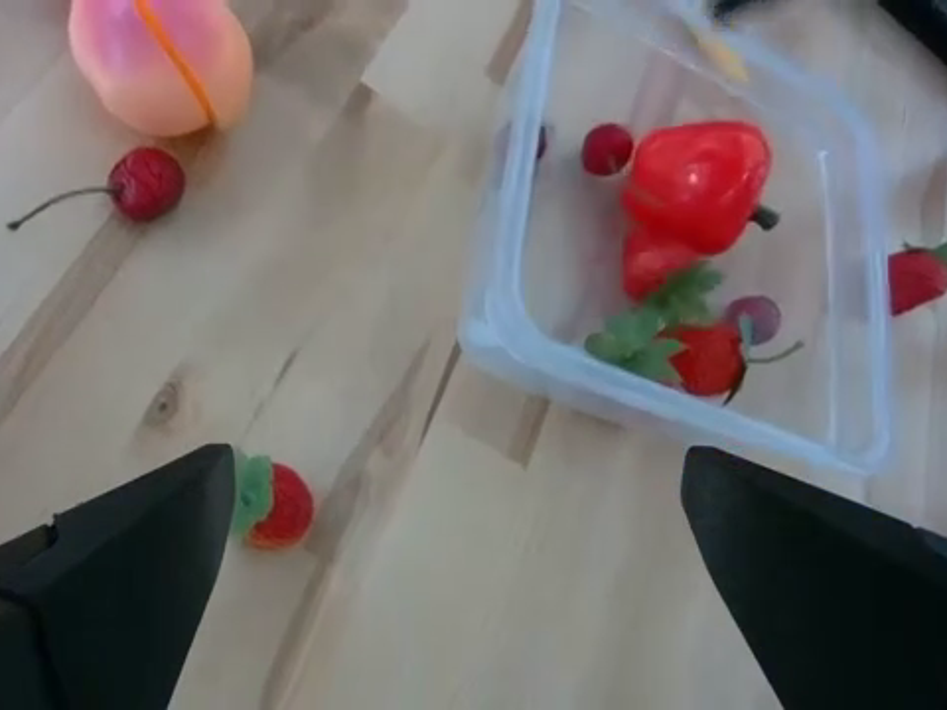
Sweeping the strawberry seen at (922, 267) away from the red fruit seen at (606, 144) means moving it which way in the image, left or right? right
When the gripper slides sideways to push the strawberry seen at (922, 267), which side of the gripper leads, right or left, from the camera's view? right
